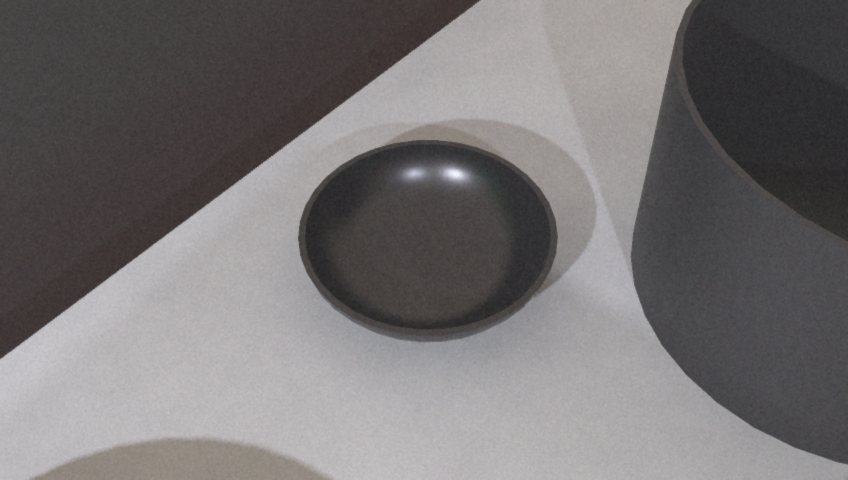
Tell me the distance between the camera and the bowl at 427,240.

436 millimeters.

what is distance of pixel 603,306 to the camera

416 millimeters.

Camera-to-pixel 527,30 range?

548 millimeters.

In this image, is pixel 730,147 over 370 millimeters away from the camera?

Yep.

